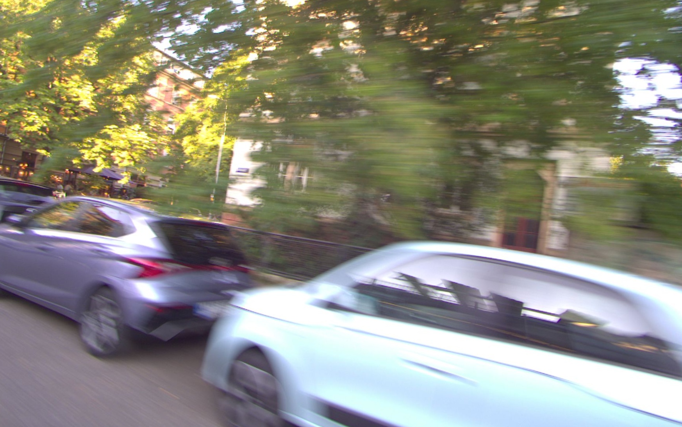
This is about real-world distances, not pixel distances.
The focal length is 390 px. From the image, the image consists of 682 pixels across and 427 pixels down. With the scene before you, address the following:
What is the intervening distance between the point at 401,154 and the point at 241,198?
53.1 inches

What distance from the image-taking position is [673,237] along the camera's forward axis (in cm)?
467

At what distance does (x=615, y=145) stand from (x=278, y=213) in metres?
3.47

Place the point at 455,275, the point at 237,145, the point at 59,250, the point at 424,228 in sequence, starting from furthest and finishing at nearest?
the point at 424,228
the point at 59,250
the point at 237,145
the point at 455,275

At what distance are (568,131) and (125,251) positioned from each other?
454cm

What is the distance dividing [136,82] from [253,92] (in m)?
3.62

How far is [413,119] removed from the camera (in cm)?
322

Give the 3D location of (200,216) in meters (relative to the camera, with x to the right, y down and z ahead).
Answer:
(-1.18, 0.02, 3.21)

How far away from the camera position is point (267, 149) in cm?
327

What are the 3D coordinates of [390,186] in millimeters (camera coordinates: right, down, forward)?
(310, -164, 2440)

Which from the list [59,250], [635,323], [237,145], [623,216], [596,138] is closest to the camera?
[635,323]

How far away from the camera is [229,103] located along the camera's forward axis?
126 inches

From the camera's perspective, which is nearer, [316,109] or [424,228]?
[316,109]

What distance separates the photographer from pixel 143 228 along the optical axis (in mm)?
3633

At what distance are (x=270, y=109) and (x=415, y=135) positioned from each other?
1.30 metres

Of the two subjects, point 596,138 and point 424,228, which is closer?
point 596,138

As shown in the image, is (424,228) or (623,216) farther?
(424,228)

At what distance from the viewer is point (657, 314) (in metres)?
1.81

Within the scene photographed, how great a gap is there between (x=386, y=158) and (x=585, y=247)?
183 inches

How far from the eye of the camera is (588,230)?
11.7 feet

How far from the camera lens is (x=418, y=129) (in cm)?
310

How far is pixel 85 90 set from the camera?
2445 centimetres

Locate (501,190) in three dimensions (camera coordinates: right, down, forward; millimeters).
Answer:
(3106, -428, 7540)
